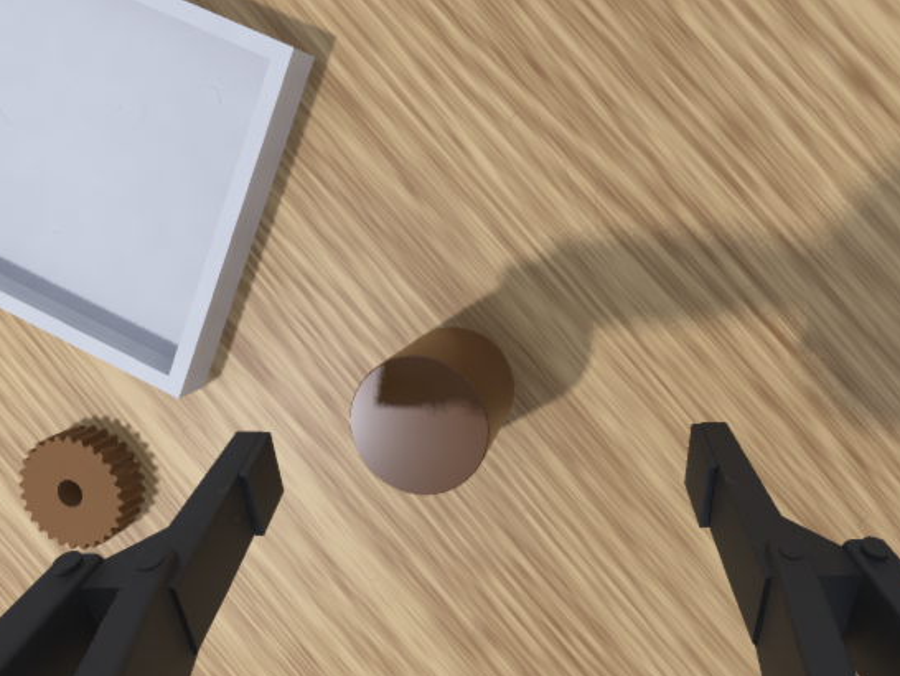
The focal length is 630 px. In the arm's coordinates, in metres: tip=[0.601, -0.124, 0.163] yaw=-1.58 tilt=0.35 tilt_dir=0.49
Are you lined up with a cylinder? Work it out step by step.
Cylinder: pixel (432, 411)
Spot straight below the gripper: (525, 381)
Error right in the image ≈ -0.020 m
Error up in the image ≈ 0.003 m
Image right, in the arm's axes = (cos(yaw), sin(yaw)) = (cos(-1.58), sin(-1.58)) = (-0.009, -1.000)
Image up, in the arm's axes = (-sin(yaw), cos(yaw)) = (1.000, -0.009)
Move = error right × image right + error up × image up = -0.020 × (-0.009, -1.000) + 0.003 × (1.000, -0.009) = (0.003, 0.020) m
Target = tip + move = (0.601, -0.124) + (0.003, 0.020) = (0.604, -0.104) m
Length of the move = √(0.003² + 0.020²) = 0.02022 m
Lined up (within 0.02 m)? 0.02022 ≥ 0.02, so no
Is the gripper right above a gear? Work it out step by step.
Gear: pixel (98, 480)
Spot straight below the gripper: (525, 381)
Error right in the image ≈ -0.164 m
Error up in the image ≈ -0.041 m
Image right, in the arm's axes = (cos(yaw), sin(yaw)) = (cos(-1.58), sin(-1.58)) = (-0.009, -1.000)
Image up, in the arm's axes = (-sin(yaw), cos(yaw)) = (1.000, -0.009)
Move = error right × image right + error up × image up = -0.164 × (-0.009, -1.000) + (-0.041) × (1.000, -0.009) = (-0.040, 0.164) m
Target = tip + move = (0.601, -0.124) + (-0.040, 0.164) = (0.561, 0.040) m
Length of the move = √((-0.040)² + 0.164²) = 0.169 m
Lined up (within 0.02 m)? 0.169 ≥ 0.02, so no
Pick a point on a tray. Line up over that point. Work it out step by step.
Tray: pixel (91, 144)
Spot straight below the gripper: (525, 381)
Error right in the image ≈ -0.159 m
Error up in the image ≈ 0.086 m
Image right, in the arm's axes = (cos(yaw), sin(yaw)) = (cos(-1.58), sin(-1.58)) = (-0.009, -1.000)
Image up, in the arm's axes = (-sin(yaw), cos(yaw)) = (1.000, -0.009)
Move = error right × image right + error up × image up = -0.159 × (-0.009, -1.000) + 0.086 × (1.000, -0.009) = (0.087, 0.158) m
Target = tip + move = (0.601, -0.124) + (0.087, 0.158) = (0.688, 0.034) m
Length of the move = √(0.087² + 0.158²) = 0.180 m
Lined up already (within 0.02 m)? 0.180 ≥ 0.02, so no
